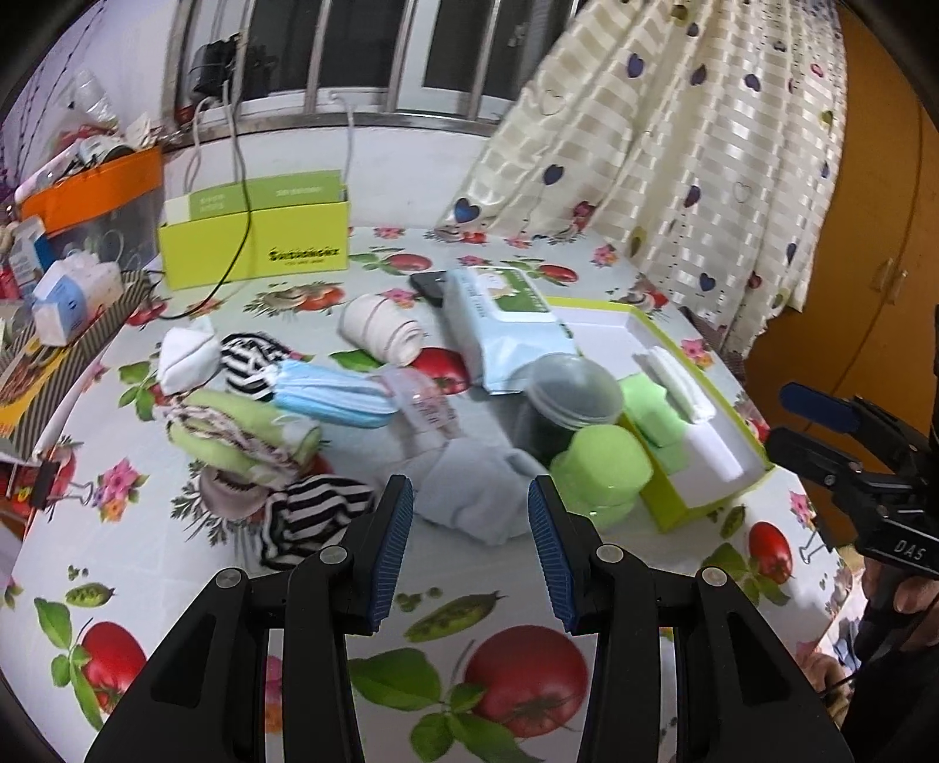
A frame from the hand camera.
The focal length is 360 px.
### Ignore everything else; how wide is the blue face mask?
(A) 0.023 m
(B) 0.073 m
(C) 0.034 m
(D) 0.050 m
(C)

